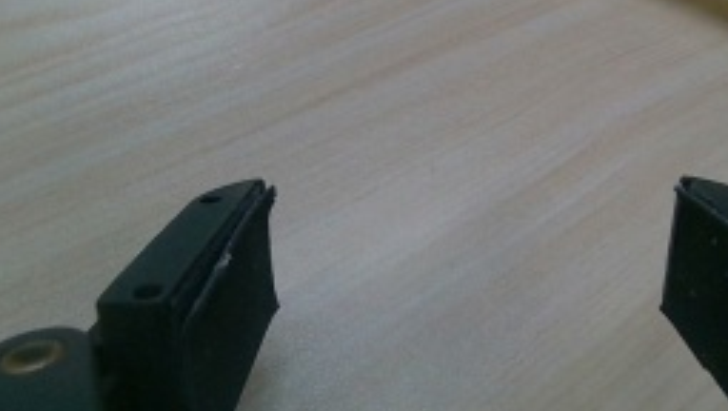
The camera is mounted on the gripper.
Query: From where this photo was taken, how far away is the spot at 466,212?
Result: around 14.3 centimeters
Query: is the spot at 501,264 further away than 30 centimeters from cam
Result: no
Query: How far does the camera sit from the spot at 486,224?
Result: around 14.2 centimeters
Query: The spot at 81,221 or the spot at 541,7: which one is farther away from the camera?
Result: the spot at 541,7
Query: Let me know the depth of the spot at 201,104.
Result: around 14.7 centimeters
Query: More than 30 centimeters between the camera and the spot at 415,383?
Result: no
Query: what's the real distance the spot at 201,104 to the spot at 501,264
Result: around 7.9 centimeters
